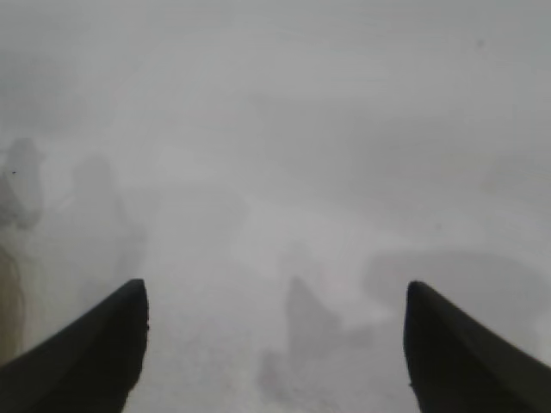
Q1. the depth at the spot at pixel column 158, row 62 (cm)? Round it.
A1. 34cm

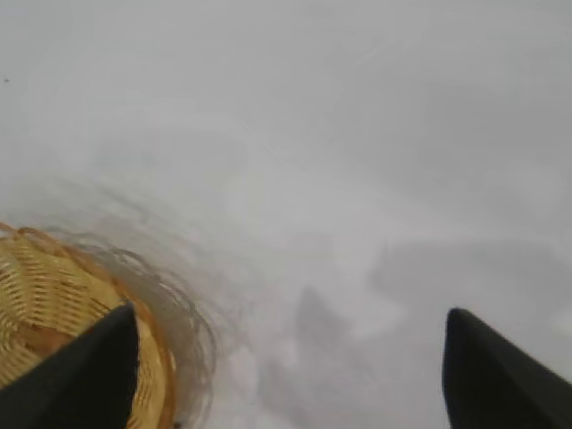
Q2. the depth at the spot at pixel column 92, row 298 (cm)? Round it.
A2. 27cm

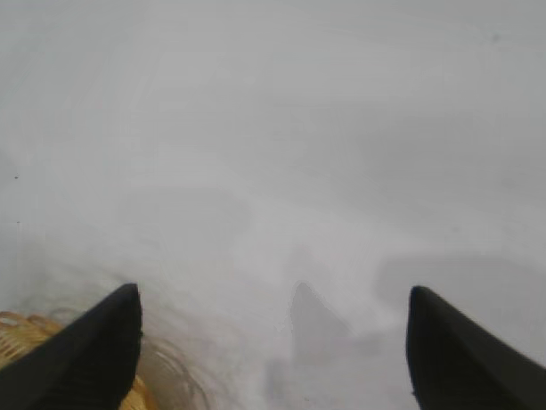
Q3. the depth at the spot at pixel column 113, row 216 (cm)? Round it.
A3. 31cm

